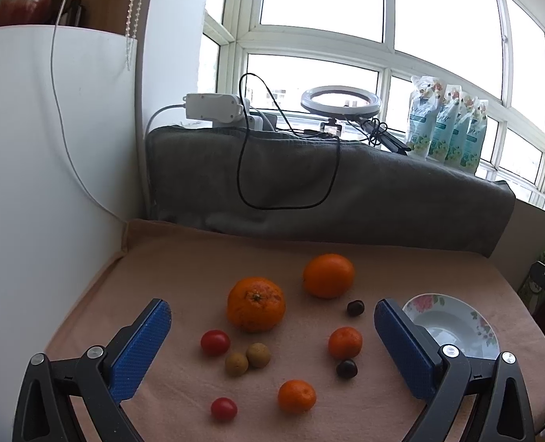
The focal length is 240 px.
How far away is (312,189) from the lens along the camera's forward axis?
0.40 m

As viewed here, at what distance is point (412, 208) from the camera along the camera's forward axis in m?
0.40

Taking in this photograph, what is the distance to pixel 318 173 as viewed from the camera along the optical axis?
0.39m

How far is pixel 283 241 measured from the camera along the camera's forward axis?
44.2cm

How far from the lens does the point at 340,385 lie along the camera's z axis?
0.21 metres

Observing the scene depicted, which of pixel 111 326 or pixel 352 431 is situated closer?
pixel 352 431

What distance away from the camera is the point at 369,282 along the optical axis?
1.215 feet

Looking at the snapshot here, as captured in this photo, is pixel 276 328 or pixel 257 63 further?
pixel 257 63

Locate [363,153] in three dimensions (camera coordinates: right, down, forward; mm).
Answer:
(152, -115, 377)

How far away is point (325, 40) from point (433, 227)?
3.092ft

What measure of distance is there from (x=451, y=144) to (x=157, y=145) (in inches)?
28.25

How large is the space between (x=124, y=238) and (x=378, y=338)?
0.45 m

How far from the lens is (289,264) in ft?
1.32

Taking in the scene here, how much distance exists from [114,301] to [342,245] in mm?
402

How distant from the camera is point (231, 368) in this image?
218mm

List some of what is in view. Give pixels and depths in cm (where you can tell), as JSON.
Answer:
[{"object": "pink cloth", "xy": [184, 267], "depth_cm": 37.2}, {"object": "plate", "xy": [470, 318], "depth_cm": 26.1}, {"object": "grey folded blanket", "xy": [356, 193], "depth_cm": 38.8}, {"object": "white board", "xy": [22, 165]}, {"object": "big tangerine", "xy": [256, 303], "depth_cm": 26.8}]

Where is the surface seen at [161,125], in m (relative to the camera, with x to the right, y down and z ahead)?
(-0.219, -0.192, 0.418)

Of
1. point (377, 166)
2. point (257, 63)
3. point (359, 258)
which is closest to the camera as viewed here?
point (377, 166)
